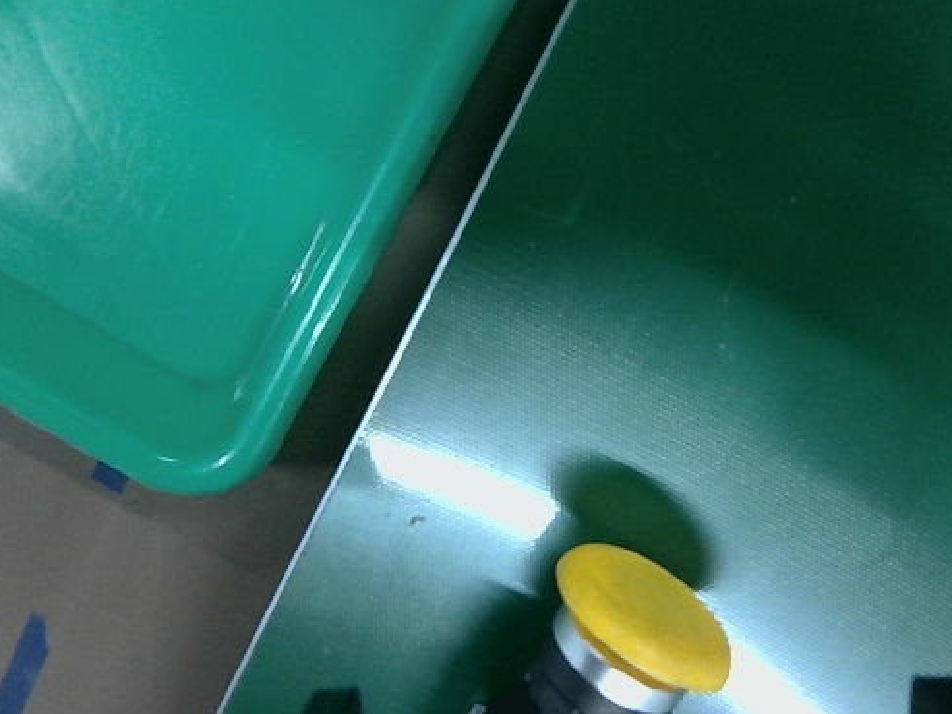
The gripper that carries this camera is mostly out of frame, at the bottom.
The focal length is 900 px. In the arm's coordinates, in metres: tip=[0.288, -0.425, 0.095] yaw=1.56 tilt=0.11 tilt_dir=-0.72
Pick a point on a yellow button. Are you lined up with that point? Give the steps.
Yellow button: at (629, 606)
Where the gripper would land: (629, 683)
Offset right in the image ~ 0.000 m
Offset up in the image ~ 0.011 m
Image right, in the arm's axes = (cos(yaw), sin(yaw)) = (cos(1.56), sin(1.56)) = (0.011, 1.000)
Image up, in the arm's axes = (-sin(yaw), cos(yaw)) = (-1.000, 0.011)
Move = offset right * image right + offset up * image up = 0.000 * (0.011, 1.000) + 0.011 * (-1.000, 0.011) = (-0.011, 0.000) m
Goal = tip + move = (0.288, -0.425) + (-0.011, 0.000) = (0.277, -0.425) m
Distance to move = sqrt((-0.011)**2 + 0.000**2) = 0.011 m
Lined up (within 0.02 m)? 0.011 < 0.02, so yes
